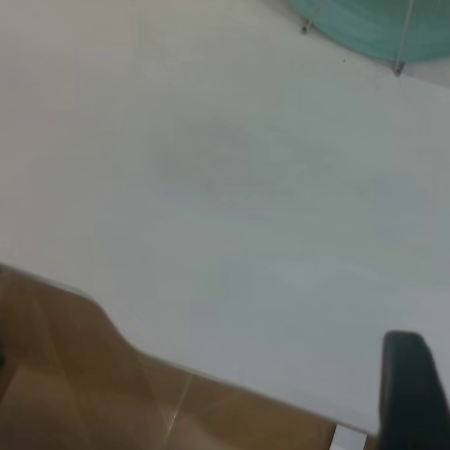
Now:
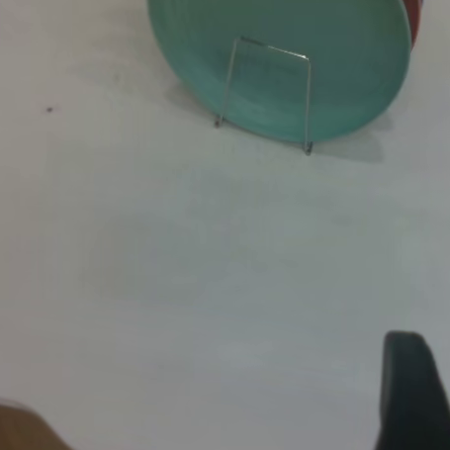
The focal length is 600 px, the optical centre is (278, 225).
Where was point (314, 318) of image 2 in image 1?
[378, 251]
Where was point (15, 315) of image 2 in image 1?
[85, 206]
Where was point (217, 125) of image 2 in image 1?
[304, 31]
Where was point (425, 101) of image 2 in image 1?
out of view
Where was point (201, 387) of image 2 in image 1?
[257, 302]
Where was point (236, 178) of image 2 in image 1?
[318, 93]
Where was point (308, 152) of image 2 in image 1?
[397, 73]
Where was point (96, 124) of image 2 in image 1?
[179, 16]
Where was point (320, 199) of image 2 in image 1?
[404, 126]
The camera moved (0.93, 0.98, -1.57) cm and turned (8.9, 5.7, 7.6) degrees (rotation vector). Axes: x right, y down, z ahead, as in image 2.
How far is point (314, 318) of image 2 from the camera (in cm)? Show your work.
Match in image 1: (378, 251)
Lens distortion: small
With the camera's turn undone = (378, 251) rotated by (-8.9, -5.7, -7.6) degrees = (327, 335)
Shift in y = 335 − 318 = 17 px
Pixels from centre = 335 − 225 = 110 px
Depth = (focal length × move down − pixels from centre × move ahead) ÷ shift = (600 × 0.98 − 110 × (-1.57)) ÷ 17 = (588 − (-172.7)) ÷ 17 = 760.7 ÷ 17 = 44.7 cm
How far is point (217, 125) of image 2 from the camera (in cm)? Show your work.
Match in image 1: (304, 31)
Lens distortion: small
With the camera's turn undone = (304, 31) rotated by (-8.9, -5.7, -7.6) degrees = (225, 131)
Shift in x = 225 − 217 = 8 px, too small to triangulate
Estimated depth ≈ 53.4 cm
